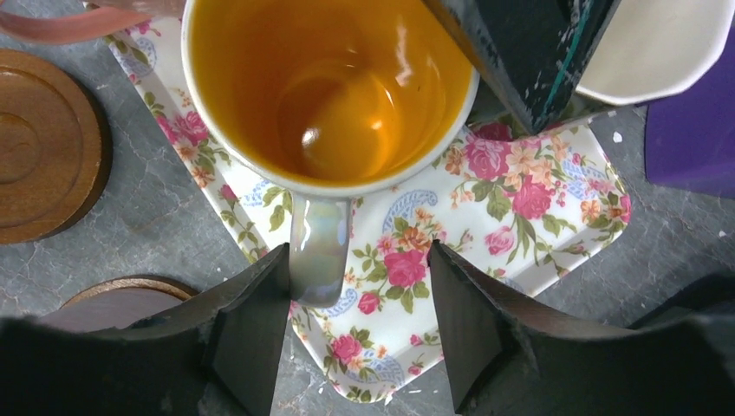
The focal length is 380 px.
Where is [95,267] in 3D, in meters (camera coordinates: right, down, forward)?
(-0.160, 0.034, 0.221)

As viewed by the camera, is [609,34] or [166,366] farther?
[609,34]

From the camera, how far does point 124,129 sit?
8.74 inches

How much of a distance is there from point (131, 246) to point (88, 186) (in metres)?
0.041

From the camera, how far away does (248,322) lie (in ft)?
0.294

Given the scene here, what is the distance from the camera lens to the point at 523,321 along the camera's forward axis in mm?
73

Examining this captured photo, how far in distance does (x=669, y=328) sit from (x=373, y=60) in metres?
0.145

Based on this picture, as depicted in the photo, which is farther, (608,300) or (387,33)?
(608,300)

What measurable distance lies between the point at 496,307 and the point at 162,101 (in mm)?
213

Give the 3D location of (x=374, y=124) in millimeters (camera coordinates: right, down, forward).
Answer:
(4, -37, 164)

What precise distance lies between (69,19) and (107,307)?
14.9 centimetres

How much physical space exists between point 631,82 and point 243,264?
209 mm

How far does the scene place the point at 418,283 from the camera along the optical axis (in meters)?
0.232

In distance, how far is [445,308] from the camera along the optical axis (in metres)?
0.121

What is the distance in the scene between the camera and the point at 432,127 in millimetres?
130

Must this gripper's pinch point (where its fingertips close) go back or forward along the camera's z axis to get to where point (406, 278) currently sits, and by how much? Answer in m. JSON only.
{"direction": "forward", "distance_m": 0.082}

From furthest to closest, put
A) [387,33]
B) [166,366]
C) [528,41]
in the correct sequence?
[387,33]
[528,41]
[166,366]

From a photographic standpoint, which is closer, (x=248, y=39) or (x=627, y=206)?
(x=248, y=39)

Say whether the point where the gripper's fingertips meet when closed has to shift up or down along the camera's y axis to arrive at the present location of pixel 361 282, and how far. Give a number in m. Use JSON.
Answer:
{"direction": "down", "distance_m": 0.028}

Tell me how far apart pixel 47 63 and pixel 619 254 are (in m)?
0.365

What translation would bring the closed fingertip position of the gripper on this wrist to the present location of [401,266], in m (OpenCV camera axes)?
(0.024, 0.018, 0.082)

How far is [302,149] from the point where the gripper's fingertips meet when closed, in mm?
51

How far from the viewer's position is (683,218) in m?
0.249

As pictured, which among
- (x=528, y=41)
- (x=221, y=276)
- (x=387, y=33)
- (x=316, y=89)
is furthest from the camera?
(x=221, y=276)

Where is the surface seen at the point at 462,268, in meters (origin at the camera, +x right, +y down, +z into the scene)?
(0.029, 0.017, 0.111)

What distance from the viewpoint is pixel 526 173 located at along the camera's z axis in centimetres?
23.7

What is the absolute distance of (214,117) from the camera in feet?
0.344
